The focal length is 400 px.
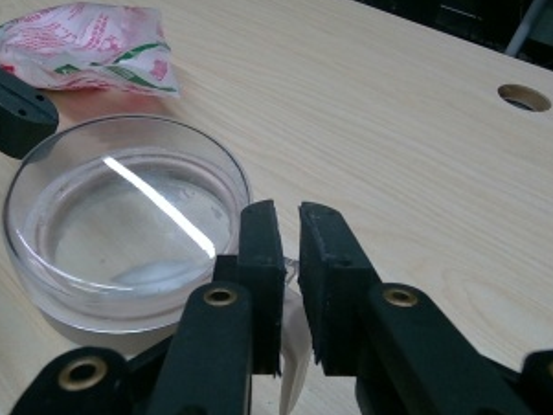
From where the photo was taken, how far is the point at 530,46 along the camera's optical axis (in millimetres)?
1470

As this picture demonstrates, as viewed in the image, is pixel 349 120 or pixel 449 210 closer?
pixel 449 210

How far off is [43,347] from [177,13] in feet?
1.341

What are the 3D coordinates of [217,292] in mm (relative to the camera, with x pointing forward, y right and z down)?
(71, -11, 15)

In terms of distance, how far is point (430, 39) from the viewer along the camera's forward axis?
0.485 m

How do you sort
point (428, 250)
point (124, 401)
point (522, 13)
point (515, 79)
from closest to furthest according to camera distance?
point (124, 401) → point (428, 250) → point (515, 79) → point (522, 13)

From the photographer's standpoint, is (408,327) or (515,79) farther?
(515,79)

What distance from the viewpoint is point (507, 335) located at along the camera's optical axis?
226mm

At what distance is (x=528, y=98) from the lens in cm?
41.0

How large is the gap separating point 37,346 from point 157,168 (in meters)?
0.118

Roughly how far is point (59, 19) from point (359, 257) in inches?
14.19

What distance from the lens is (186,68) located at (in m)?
0.384

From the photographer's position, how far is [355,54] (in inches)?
17.28

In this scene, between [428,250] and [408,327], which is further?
[428,250]

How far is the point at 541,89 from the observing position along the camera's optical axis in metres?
0.425

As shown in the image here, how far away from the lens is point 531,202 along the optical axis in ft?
0.995

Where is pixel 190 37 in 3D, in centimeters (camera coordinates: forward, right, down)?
(42.8, -9.4, -18.4)

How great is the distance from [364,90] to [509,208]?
16.7 centimetres

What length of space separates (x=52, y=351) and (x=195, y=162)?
0.411 feet

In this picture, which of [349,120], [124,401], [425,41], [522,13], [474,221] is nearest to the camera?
[124,401]

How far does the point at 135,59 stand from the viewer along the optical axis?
26.0 centimetres

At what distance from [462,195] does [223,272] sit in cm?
26.5

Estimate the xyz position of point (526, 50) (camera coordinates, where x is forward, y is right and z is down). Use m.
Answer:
(1.492, 0.901, -0.568)
